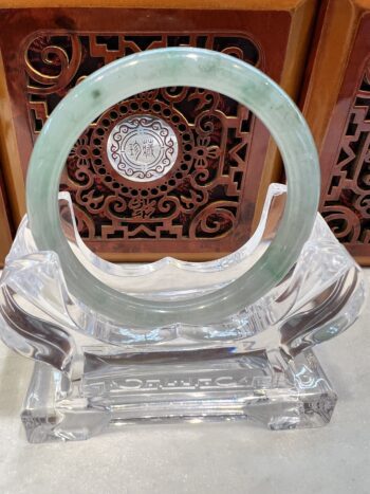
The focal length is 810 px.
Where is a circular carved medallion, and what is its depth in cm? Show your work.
Pixel: (142, 148)
Edge pixels: (107, 148), (178, 148)
Apparent span = 178 - 107 = 71 px
Real span ≈ 2.3 cm
Depth = focal length * real span / apparent span = 810 * 2.3 / 71 = 26.2 cm
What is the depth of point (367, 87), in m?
0.255
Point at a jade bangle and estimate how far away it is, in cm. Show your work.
Pixel: (160, 77)
Edge pixels: (29, 204), (316, 153)
Apparent span = sqrt((316 - 29)^2 + (204 - 153)^2) = 291 px
Real span ≈ 7.3 cm
Depth = focal length * real span / apparent span = 810 * 7.3 / 291 = 20.3 cm
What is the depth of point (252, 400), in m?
0.223
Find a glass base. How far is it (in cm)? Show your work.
Pixel: (178, 391)
Edge pixels: (25, 400), (330, 385)
Apparent span = sqrt((330 - 25)^2 + (400 - 385)^2) = 305 px
Real span ≈ 8.4 cm
Depth = focal length * real span / apparent span = 810 * 8.4 / 305 = 22.3 cm
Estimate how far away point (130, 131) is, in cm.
26.0
